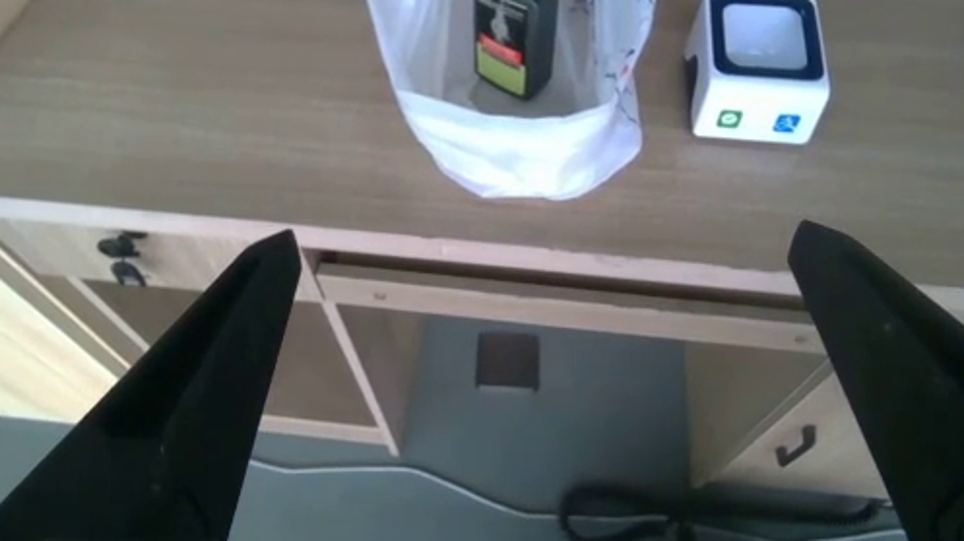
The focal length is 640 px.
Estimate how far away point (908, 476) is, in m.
0.093
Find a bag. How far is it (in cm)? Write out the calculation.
Location: (542, 148)
Opposite edges: (383, 57), (639, 57)
Span in the image = 639 − 383 = 256 px
Actual span ≈ 17.8 cm
Distance from the camera = focal length × actual span ÷ span in the image = 640 × 17.8 ÷ 256 = 44.5 cm
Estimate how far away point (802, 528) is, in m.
1.036
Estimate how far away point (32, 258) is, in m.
0.584
